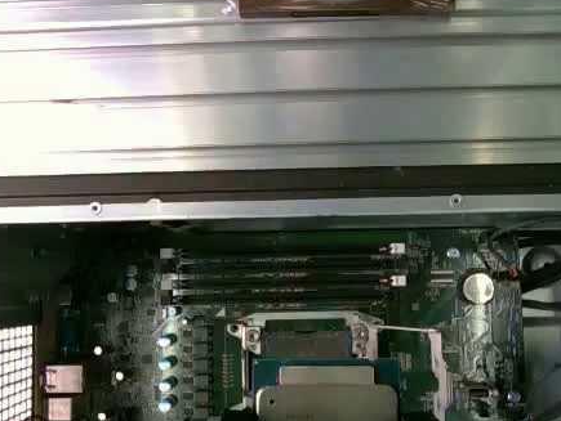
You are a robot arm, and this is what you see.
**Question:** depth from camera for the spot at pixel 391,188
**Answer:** 19.3 centimetres.

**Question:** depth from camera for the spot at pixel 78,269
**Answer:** 34.6 centimetres.

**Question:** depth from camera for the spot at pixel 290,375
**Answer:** 15.5 centimetres.

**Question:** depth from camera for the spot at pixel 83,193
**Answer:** 19.9 centimetres.

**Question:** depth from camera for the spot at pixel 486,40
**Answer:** 37.1 centimetres.

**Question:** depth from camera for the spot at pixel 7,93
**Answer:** 38.7 centimetres.

